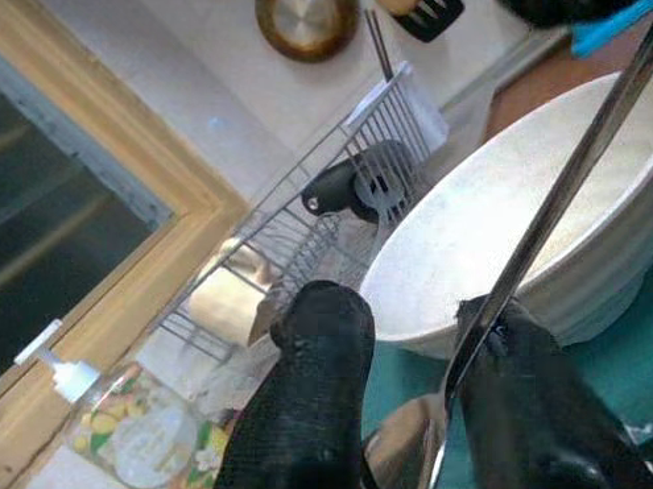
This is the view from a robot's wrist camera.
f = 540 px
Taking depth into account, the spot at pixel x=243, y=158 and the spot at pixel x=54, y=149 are 25 cm apart.
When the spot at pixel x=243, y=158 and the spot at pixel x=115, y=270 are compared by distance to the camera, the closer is the spot at pixel x=115, y=270.
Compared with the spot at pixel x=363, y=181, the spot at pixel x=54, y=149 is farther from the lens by 19 cm.
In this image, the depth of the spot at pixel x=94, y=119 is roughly 75 cm.
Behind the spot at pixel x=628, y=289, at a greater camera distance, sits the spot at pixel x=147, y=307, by 42 cm.
